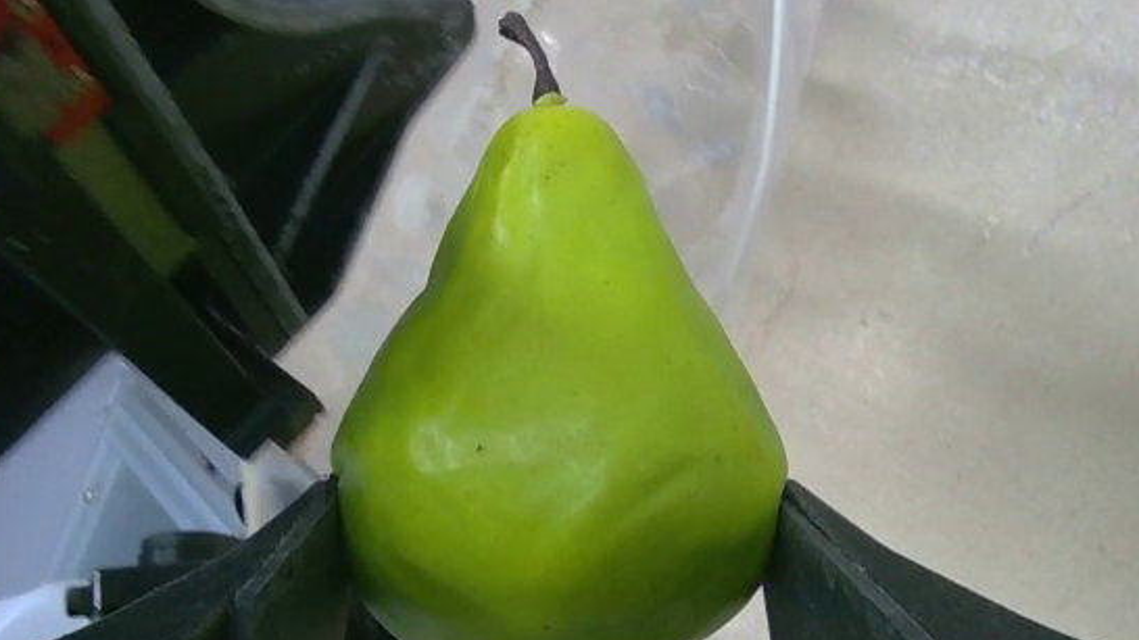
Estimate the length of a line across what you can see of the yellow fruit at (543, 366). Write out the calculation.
True size: about 5.9 cm
Endpoints: (408, 312), (785, 464)
Size in the image = sqrt((785 - 408)^2 + (464 - 312)^2) = 406 px
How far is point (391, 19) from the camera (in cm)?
16.5
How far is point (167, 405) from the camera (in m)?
0.617
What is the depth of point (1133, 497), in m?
0.292
